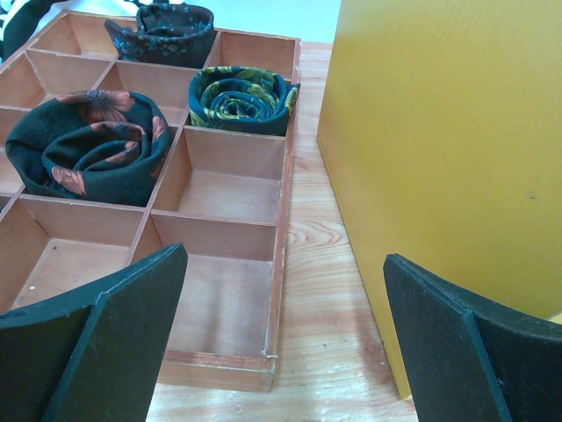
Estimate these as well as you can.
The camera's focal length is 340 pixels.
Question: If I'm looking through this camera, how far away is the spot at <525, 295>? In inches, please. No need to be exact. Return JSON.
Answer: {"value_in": 4}

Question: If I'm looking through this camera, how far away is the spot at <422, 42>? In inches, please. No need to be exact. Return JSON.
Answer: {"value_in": 6}

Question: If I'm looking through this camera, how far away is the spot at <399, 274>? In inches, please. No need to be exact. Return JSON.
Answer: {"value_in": 5}

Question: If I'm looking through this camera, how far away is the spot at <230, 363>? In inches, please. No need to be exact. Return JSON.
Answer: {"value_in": 7}

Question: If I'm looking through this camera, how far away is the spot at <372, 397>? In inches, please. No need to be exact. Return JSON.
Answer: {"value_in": 8}

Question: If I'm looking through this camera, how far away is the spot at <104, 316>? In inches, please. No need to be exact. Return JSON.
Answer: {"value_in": 3}

